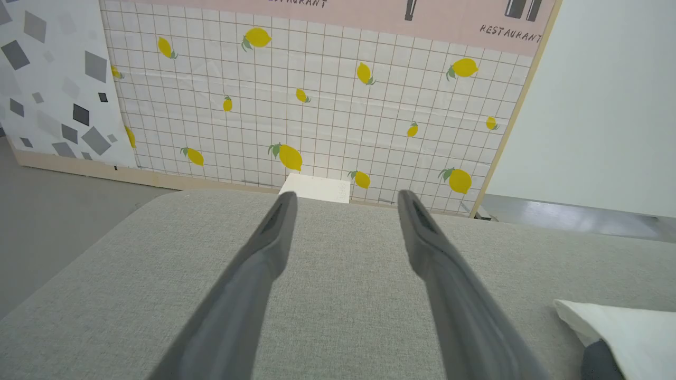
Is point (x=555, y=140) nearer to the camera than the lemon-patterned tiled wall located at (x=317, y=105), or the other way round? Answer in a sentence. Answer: Of the lemon-patterned tiled wall located at (x=317, y=105) and point (x=555, y=140), the camera is closer to the lemon-patterned tiled wall located at (x=317, y=105).
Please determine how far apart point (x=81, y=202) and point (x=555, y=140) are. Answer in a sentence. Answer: A straight line from point (x=81, y=202) to point (x=555, y=140) would be 183.1cm long.
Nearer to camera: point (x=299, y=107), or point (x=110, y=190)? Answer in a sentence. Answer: In the comparison between point (x=299, y=107) and point (x=110, y=190), the closer to the camera is point (x=299, y=107).
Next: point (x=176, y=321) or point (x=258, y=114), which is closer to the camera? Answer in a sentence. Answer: In the depth comparison of point (x=176, y=321) and point (x=258, y=114), the closer one is point (x=176, y=321).
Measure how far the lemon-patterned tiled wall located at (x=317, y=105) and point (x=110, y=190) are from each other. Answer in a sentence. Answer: Measured in 3D, the distance from the lemon-patterned tiled wall located at (x=317, y=105) to point (x=110, y=190) is 88.5cm.
